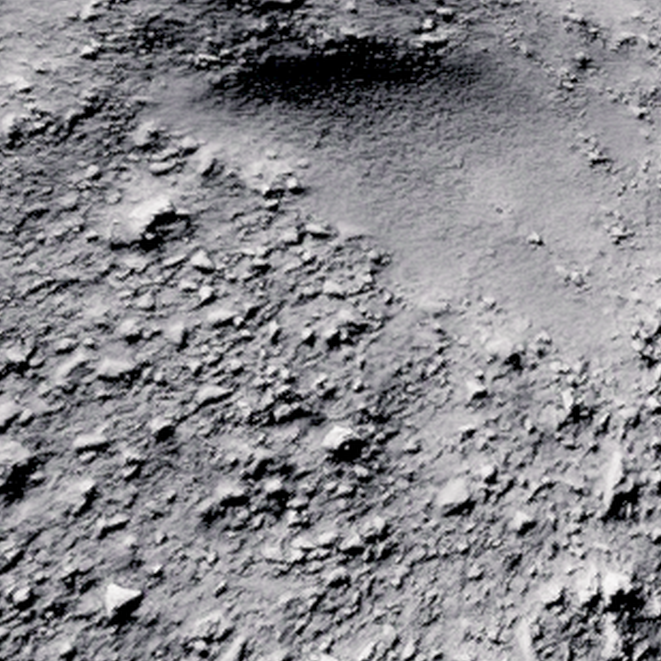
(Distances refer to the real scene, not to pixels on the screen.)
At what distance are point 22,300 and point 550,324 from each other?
157cm

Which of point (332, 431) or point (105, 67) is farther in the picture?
point (105, 67)

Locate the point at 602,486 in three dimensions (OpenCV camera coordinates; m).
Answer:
(0.84, 0.48, 2.04)

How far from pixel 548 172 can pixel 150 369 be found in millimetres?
1631

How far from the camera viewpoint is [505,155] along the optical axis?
2.54 m

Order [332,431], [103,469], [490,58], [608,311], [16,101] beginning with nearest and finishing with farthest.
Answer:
[103,469]
[332,431]
[16,101]
[608,311]
[490,58]

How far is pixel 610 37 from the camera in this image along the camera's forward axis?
3.04 metres

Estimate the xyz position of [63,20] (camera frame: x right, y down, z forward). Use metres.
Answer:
(-0.85, -1.01, 2.31)

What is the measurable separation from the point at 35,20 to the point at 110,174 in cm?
62

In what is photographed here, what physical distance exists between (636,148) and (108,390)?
226 centimetres

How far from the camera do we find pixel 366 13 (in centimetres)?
268

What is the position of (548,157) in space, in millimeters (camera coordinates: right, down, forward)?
(878, -697, 2591)

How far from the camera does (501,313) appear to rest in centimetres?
223

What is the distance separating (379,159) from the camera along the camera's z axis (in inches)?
93.9

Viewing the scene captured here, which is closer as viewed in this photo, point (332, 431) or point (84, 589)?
point (84, 589)

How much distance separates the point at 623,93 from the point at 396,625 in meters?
2.43

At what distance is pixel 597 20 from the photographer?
121 inches

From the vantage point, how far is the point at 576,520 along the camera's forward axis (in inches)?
78.0

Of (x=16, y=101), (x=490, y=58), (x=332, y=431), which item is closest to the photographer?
(x=332, y=431)

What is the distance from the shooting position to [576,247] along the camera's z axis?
2.43 meters

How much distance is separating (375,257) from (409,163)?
0.44 m

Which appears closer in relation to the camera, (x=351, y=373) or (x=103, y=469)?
(x=103, y=469)

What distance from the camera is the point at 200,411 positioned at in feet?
6.22
